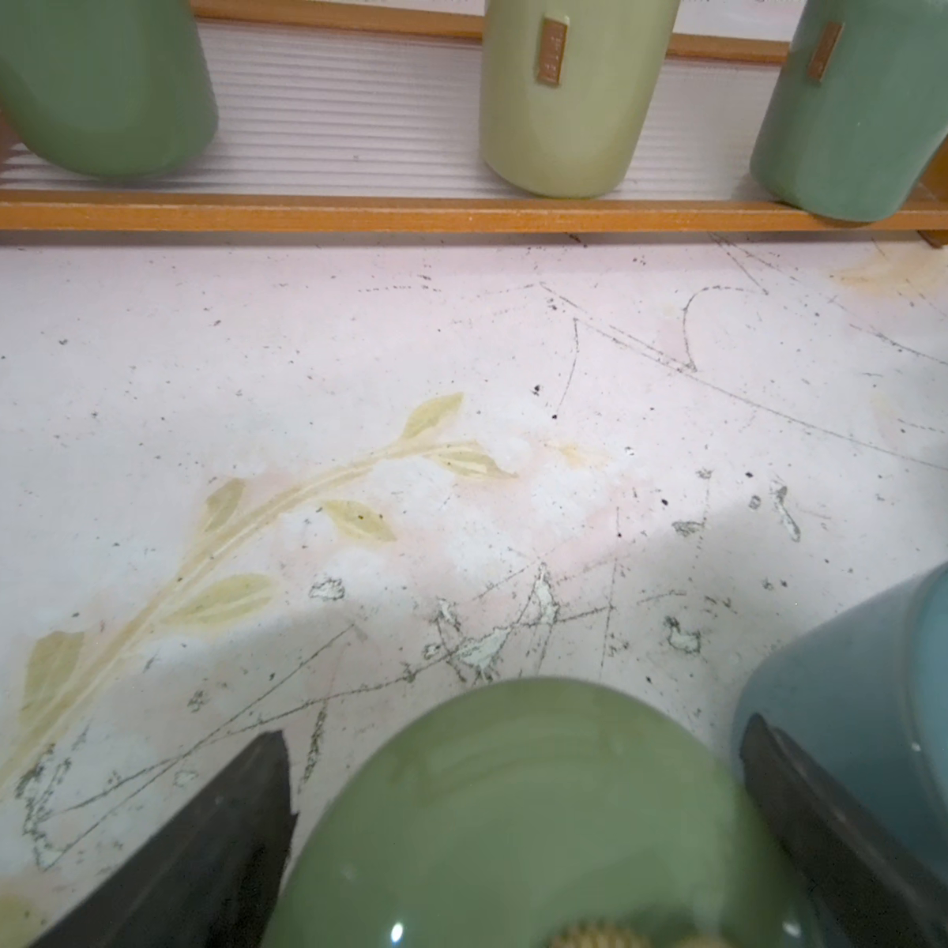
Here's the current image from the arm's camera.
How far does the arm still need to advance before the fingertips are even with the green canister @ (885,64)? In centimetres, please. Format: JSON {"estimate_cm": 19.5}
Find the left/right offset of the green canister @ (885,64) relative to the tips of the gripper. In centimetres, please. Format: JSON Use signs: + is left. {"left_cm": -14.7}
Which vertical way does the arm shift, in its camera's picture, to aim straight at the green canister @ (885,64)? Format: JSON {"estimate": "up"}
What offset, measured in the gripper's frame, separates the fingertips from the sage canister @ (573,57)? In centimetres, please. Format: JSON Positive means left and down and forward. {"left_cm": -2.1, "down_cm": -12.5, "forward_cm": 18.5}
